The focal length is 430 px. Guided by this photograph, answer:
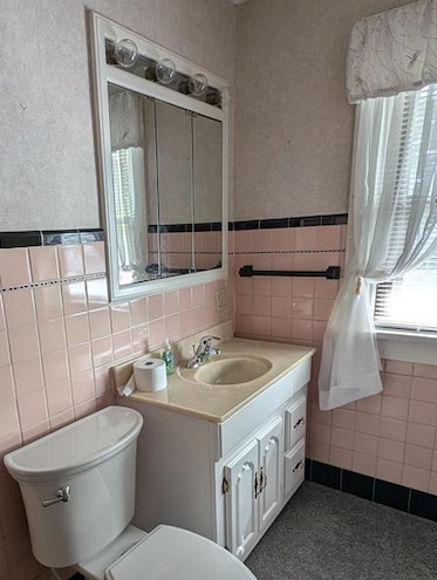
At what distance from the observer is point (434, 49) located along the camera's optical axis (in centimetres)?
185

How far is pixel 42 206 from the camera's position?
1.32 meters

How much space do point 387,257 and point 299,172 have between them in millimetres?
574

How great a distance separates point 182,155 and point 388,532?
77.8 inches

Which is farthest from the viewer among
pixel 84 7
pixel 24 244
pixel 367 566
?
pixel 367 566

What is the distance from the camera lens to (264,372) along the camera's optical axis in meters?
1.93

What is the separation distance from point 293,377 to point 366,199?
0.83m

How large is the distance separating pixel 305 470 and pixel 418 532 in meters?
0.58

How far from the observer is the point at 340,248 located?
215 cm

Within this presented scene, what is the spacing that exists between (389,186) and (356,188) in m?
0.13

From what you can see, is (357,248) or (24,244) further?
(357,248)

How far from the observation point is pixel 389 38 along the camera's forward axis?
1932 mm

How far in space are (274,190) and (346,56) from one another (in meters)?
0.59

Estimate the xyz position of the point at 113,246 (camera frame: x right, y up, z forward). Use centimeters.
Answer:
(-39, 15, 156)

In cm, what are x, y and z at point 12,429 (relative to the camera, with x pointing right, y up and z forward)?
(-65, -44, 122)

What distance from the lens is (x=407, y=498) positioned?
83.6 inches

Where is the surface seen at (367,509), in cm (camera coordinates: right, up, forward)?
(74, -111, 214)

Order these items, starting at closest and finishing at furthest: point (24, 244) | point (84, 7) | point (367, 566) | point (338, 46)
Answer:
point (24, 244)
point (84, 7)
point (367, 566)
point (338, 46)

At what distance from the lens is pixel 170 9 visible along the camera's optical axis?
6.14ft

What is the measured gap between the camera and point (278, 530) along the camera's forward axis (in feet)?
6.37

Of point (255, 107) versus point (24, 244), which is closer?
point (24, 244)

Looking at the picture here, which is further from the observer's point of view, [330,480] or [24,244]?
[330,480]

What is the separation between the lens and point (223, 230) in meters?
2.33
